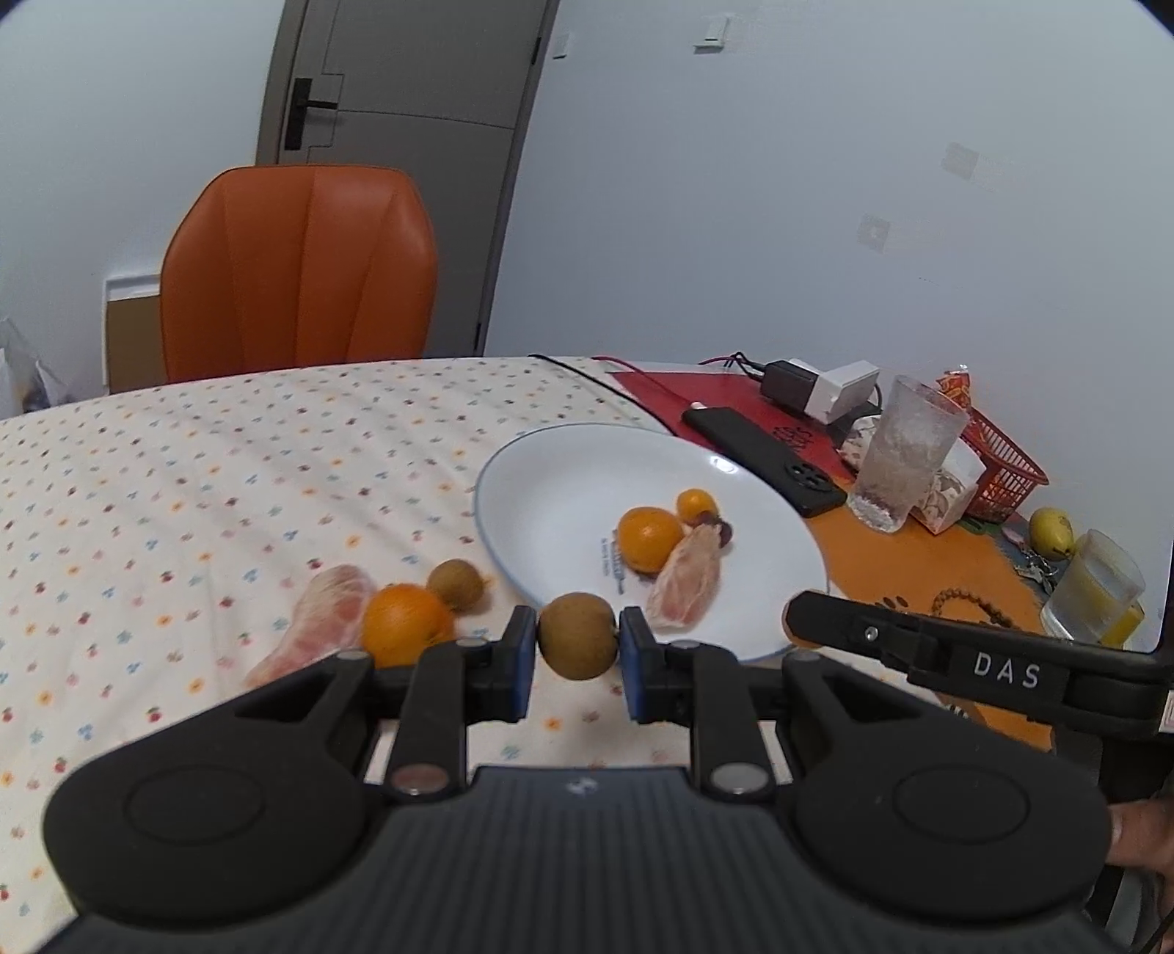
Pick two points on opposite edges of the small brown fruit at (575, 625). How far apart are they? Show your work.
Physical size ≈ 2.4 cm
Opposite edges: (571, 593), (582, 679)
Size in the image = √((582 − 571)² + (679 − 593)²) = 87 px
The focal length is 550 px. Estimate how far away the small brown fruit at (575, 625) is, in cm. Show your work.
Depth = focal length × physical size ÷ size in the image = 550 × 2.4 ÷ 87 = 15.2 cm
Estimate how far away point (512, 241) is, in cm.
176.3
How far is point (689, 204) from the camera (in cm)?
106.8
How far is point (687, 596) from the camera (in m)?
0.275
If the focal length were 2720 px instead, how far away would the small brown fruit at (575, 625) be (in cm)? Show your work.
Depth = focal length × physical size ÷ size in the image = 2720 × 2.4 ÷ 87 = 75.0 cm
